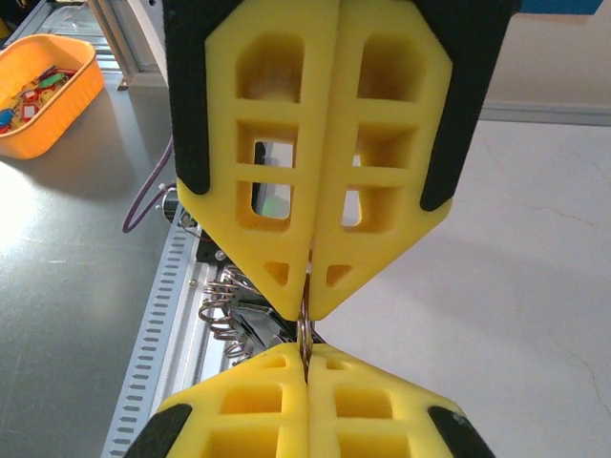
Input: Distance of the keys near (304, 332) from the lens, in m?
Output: 0.085
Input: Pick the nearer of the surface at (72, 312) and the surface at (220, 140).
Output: surface at (220, 140)
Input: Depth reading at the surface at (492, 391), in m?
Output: 0.423
